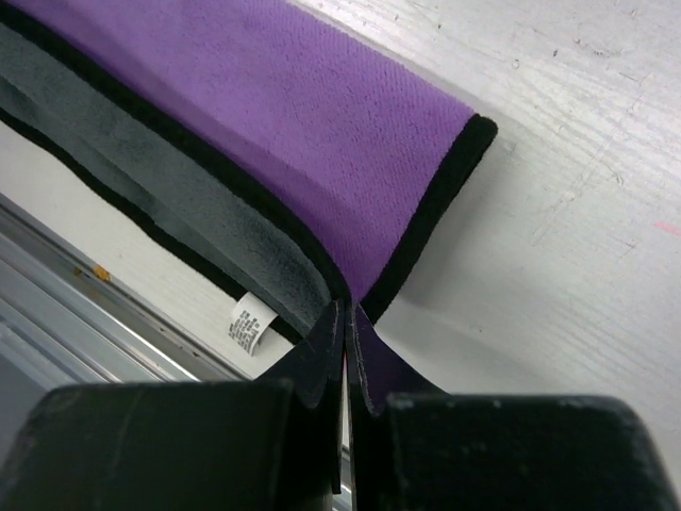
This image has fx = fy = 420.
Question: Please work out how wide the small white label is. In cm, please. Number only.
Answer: 2.1

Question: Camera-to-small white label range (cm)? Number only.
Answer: 22.6

